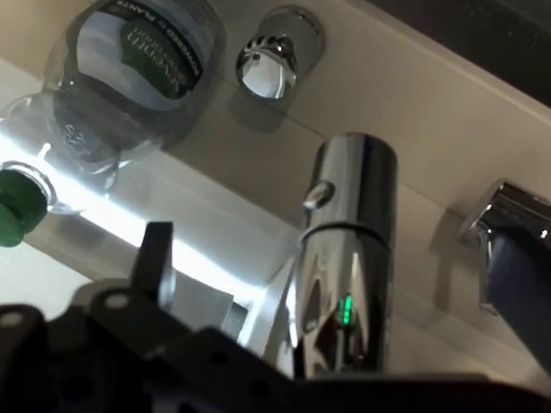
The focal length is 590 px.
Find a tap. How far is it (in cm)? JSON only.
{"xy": [340, 282], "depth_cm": 15.7}
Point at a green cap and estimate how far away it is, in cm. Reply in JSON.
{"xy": [6, 208], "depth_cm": 25.2}
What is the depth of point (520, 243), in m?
0.144
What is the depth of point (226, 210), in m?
0.385
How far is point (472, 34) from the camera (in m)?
0.502
